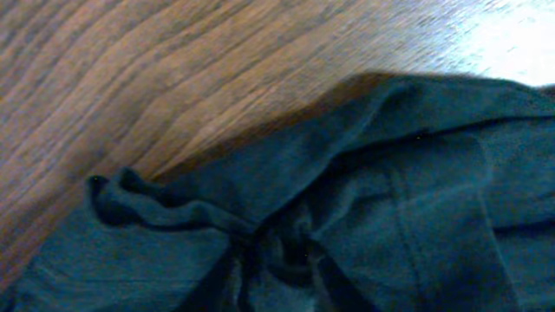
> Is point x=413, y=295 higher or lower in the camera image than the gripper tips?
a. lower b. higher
a
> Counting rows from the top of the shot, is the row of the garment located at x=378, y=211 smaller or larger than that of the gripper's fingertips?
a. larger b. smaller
b
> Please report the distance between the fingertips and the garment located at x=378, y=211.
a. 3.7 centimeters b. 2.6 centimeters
a
